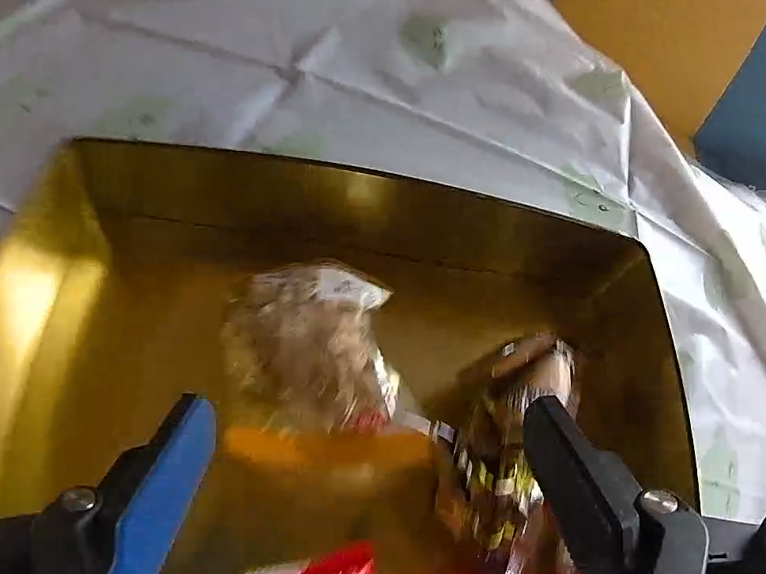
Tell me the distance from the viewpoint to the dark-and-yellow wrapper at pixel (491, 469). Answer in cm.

15.5 cm

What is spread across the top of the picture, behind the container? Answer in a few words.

A creased white cloth with pale green patches

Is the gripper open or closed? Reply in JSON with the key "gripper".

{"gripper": "open"}

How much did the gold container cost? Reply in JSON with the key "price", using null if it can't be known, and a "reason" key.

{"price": null, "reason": "The photo doesn't show what the container cost."}

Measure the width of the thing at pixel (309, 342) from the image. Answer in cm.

5.3 cm

